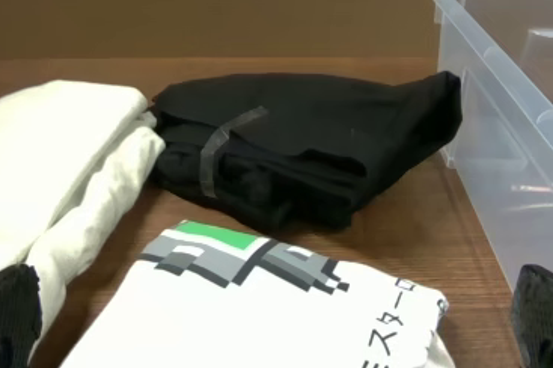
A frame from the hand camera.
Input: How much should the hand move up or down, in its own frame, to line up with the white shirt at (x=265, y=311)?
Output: 13.0 cm down.
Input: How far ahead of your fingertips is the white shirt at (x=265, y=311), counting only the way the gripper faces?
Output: 11.2 cm.
